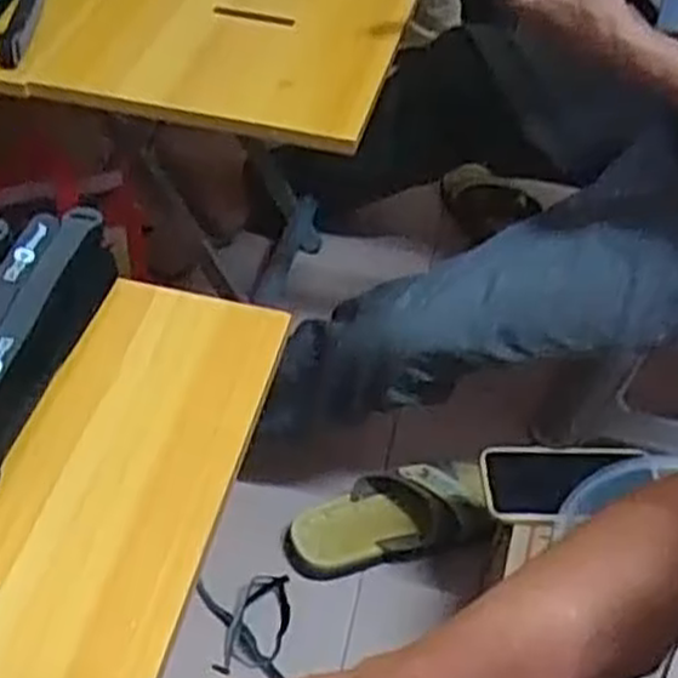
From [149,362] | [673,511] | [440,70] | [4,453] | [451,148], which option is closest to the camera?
[673,511]

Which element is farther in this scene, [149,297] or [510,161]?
[510,161]

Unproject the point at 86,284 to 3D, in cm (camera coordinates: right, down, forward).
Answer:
(-16.8, -3.6, 58.1)

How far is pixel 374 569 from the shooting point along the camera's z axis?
1011mm

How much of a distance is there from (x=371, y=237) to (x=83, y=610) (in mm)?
1012

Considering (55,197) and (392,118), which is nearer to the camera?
(55,197)

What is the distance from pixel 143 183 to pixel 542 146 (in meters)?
0.556

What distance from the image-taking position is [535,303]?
33.92 inches

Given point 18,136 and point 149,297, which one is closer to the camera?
point 149,297

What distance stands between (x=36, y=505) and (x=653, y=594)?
1.041 ft

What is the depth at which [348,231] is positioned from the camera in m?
1.401

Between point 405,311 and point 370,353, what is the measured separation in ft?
0.169

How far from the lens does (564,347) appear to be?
0.875 m

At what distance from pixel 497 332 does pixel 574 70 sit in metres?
0.237

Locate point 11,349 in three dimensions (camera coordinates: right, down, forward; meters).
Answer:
(-0.194, 0.006, 0.513)

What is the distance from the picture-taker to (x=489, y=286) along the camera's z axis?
0.863 m

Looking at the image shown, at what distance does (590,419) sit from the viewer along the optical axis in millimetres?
1067

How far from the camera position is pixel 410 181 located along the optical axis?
4.339 ft

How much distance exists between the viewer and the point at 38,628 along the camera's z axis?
0.429 meters

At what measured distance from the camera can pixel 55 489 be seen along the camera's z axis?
0.485 meters

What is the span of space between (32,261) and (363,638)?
2.076 feet

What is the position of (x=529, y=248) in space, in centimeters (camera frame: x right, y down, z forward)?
(18.1, -8.7, 89.8)

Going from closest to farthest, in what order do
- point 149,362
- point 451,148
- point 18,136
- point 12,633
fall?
point 12,633 < point 149,362 < point 18,136 < point 451,148
